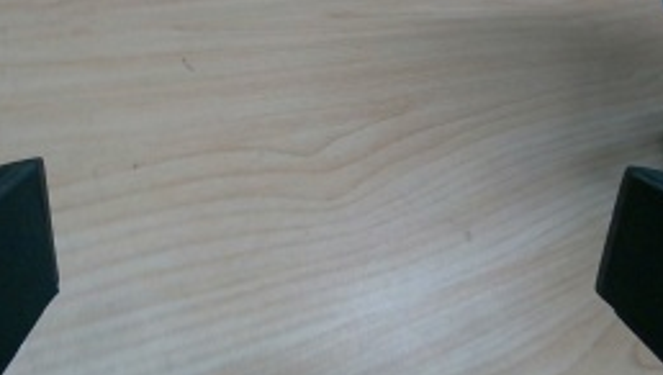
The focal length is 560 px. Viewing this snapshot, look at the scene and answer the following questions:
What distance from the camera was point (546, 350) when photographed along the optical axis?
0.582ft

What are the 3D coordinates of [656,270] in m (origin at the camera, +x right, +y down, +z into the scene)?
(0.047, 0.012, 0.087)

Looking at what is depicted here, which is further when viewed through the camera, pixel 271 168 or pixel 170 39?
pixel 170 39

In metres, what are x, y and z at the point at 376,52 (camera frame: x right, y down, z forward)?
(0.023, -0.071, 0.296)

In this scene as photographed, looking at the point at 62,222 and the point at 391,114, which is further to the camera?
the point at 391,114

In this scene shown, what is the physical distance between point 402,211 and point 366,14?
0.16 meters

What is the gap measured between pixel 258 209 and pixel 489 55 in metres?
0.18

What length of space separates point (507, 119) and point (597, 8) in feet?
0.62

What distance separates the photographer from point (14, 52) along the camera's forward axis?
0.24m

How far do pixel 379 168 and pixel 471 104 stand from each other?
0.252ft

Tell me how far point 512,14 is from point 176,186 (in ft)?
0.88

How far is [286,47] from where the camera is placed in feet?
0.93

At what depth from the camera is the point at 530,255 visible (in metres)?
0.21

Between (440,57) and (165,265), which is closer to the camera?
(165,265)

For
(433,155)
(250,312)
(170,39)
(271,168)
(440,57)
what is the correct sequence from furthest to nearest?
(440,57), (170,39), (433,155), (271,168), (250,312)

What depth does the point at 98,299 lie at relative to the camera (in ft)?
0.52

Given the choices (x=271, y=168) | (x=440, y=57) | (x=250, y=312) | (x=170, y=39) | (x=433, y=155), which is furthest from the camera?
(x=440, y=57)

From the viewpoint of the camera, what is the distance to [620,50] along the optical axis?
35.6cm

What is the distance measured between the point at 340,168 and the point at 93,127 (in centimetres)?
9.8

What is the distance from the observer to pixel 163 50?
10.22 inches

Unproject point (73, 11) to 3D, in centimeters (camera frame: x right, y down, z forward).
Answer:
(-13.3, -9.0, 27.1)

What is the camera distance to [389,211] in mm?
209

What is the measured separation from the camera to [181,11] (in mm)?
291
